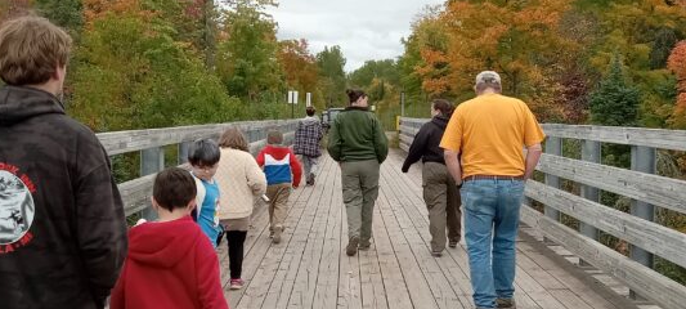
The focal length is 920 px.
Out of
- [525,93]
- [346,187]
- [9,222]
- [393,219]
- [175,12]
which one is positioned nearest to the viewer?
[9,222]

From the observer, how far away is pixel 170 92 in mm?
26457

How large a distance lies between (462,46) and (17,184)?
104 feet

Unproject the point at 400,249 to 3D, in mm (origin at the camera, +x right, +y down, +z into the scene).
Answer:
(624, 1020, 9863)

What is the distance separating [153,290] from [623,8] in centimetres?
3500

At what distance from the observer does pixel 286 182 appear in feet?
35.2

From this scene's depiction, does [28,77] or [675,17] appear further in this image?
[675,17]

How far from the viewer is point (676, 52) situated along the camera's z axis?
27353 mm

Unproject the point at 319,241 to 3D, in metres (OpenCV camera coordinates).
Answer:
(-0.27, 1.00, 10.56)

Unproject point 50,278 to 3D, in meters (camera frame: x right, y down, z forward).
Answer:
(-0.86, 0.36, 2.69)

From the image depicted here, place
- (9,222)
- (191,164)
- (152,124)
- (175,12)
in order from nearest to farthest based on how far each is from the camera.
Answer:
(9,222), (191,164), (152,124), (175,12)

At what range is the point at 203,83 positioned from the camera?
26142mm

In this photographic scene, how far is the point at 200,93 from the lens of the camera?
25.9 m

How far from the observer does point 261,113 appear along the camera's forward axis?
3540 cm

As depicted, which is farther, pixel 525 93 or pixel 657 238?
pixel 525 93

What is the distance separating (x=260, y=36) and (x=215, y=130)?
172 ft

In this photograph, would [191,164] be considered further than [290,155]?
No

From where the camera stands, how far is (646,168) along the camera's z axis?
6.94 meters

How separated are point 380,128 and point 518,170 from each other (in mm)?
3636

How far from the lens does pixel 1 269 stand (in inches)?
104

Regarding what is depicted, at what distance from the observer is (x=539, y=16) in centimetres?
3214

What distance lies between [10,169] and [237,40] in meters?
59.0

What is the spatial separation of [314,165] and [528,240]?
10.4m
